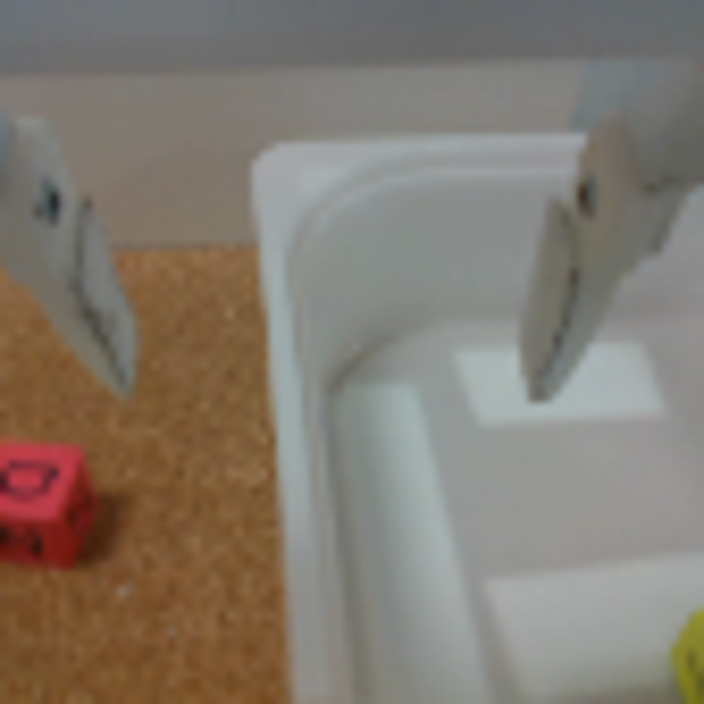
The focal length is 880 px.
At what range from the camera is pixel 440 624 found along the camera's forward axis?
1.117ft

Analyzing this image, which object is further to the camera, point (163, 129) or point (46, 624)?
point (163, 129)

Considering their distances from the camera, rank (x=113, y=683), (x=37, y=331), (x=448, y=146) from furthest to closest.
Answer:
(x=37, y=331) > (x=448, y=146) > (x=113, y=683)

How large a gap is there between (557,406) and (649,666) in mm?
129

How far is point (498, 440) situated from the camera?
1.333ft

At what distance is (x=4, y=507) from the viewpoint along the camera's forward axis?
1.088 feet

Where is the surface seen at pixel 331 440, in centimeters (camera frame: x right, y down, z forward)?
(-1.3, 4.0, 40.2)

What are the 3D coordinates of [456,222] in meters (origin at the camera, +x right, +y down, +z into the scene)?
(0.046, -0.062, 0.420)

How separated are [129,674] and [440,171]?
0.812ft

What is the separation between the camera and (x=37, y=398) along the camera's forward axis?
415 millimetres

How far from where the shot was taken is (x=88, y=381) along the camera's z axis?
1.391 feet

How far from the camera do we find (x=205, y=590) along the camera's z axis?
350 mm

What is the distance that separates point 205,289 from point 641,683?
0.935ft

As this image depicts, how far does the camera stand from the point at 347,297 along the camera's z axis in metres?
0.42

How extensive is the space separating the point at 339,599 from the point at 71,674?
13.1cm

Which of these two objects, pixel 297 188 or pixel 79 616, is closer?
pixel 79 616

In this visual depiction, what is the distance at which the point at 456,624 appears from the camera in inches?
13.41

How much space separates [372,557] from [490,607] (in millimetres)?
50

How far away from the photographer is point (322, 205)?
38.0 cm

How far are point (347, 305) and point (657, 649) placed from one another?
0.20 meters

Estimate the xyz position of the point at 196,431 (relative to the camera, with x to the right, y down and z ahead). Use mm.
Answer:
(-75, 37, 407)

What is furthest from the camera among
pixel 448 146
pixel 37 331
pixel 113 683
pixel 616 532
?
pixel 37 331
